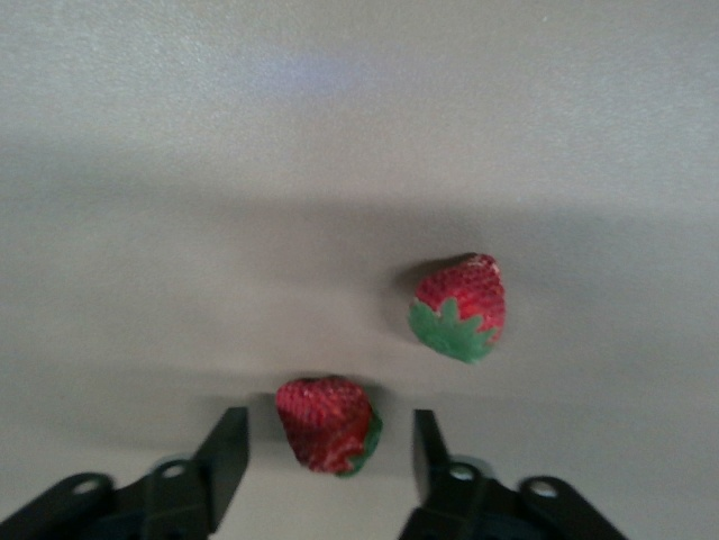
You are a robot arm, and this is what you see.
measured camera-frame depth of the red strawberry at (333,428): 14.7 cm.
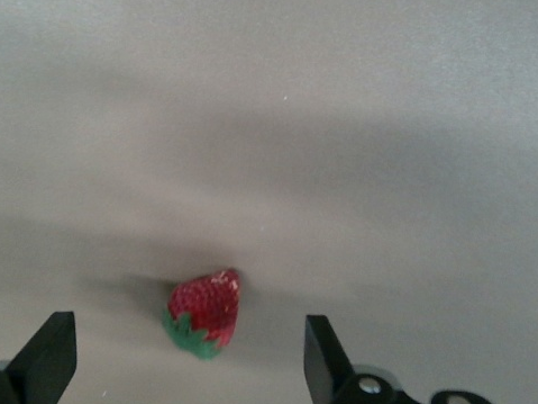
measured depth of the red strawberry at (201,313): 17.4 cm.
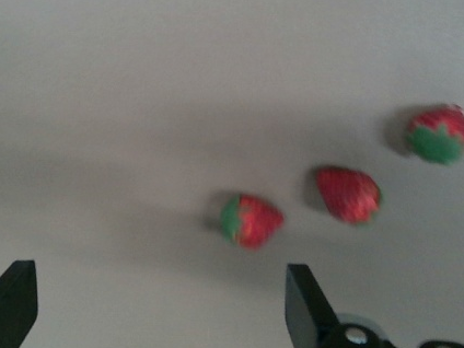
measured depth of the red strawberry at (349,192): 24.2 cm.
